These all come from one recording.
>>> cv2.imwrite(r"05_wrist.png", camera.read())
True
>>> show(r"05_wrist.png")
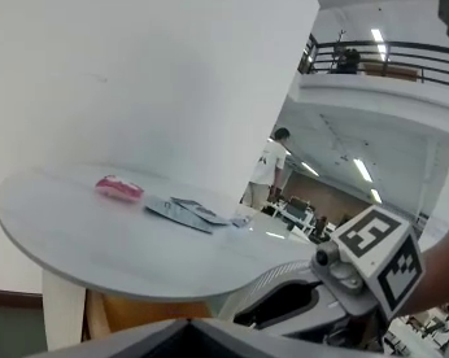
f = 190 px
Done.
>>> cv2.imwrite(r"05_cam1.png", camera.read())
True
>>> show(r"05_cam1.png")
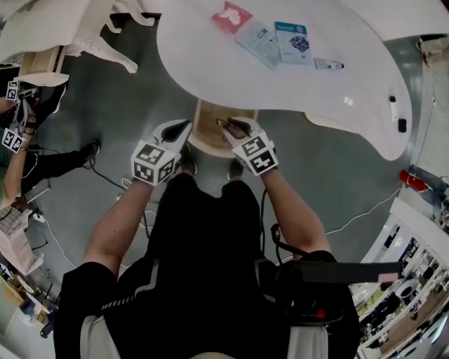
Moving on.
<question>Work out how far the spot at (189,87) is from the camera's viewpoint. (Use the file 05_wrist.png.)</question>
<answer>Roughly 0.731 m from the viewpoint.</answer>
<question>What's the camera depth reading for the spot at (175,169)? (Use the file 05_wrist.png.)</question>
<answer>Somewhere near 0.788 m.</answer>
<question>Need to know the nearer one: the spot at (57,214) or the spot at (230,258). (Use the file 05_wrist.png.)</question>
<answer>It looks like the spot at (57,214) is nearer.</answer>
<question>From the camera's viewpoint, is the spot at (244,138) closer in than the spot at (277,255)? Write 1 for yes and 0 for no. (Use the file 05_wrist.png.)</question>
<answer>0</answer>
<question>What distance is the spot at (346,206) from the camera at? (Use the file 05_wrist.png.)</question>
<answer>Somewhere near 5.876 m.</answer>
